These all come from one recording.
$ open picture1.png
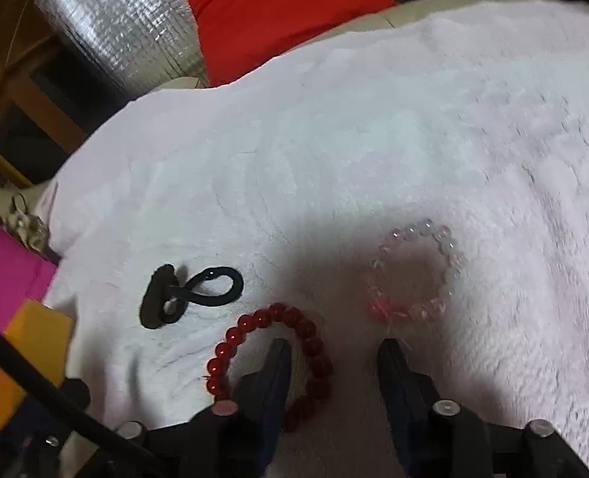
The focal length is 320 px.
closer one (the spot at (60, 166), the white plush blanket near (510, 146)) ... The white plush blanket near (510, 146).
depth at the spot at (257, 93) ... 350 mm.
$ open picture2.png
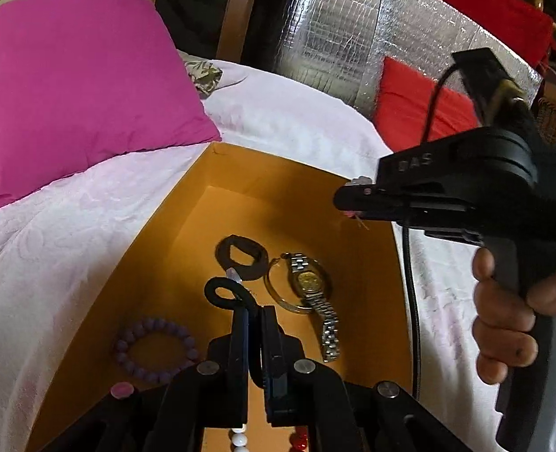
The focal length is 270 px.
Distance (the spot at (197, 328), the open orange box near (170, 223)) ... 92 mm.
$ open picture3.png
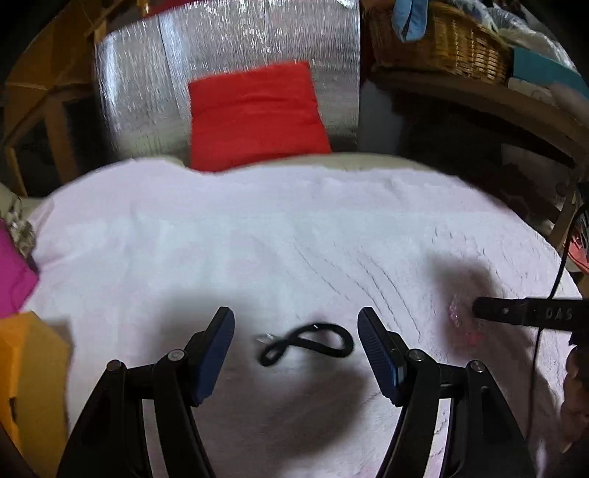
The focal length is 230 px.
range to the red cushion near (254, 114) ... 543 mm.
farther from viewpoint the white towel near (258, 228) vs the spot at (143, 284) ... The white towel near (258, 228).
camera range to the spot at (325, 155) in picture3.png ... 541 mm.
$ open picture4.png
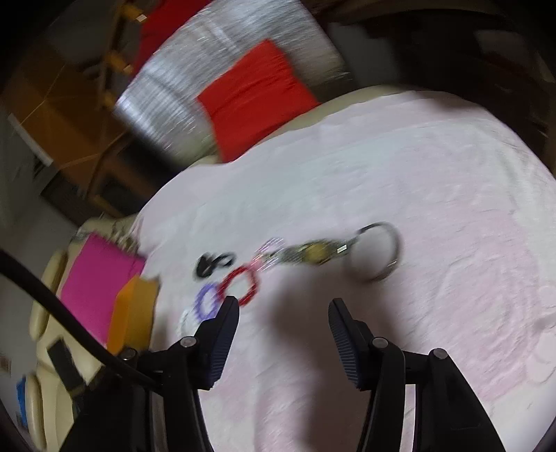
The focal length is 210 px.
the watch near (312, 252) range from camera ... 236 mm.
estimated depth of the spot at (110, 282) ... 585 mm.
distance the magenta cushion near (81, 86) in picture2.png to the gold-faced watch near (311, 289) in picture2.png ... 367 mm.
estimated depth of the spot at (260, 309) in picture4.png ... 235 mm.
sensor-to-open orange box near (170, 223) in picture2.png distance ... 219 mm.
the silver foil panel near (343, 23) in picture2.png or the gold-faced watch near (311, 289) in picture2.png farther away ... The silver foil panel.
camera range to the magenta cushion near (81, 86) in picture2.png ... 249 mm.
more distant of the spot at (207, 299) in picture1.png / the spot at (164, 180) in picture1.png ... The spot at (164, 180) in picture1.png.
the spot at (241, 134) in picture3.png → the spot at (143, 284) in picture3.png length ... 487 mm.
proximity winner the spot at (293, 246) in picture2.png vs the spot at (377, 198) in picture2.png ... The spot at (377, 198) in picture2.png.
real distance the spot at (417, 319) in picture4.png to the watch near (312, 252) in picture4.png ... 133 mm.
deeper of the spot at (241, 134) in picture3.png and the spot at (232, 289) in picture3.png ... The spot at (241, 134) in picture3.png.
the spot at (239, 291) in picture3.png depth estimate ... 189 mm.
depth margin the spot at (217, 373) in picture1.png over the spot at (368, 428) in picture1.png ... 39 mm.
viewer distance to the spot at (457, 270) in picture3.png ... 188 mm.
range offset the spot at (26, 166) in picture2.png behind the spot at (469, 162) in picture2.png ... 121 mm.
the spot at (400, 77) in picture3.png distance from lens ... 474 mm.
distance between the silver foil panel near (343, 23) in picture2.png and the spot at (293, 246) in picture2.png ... 897 mm.
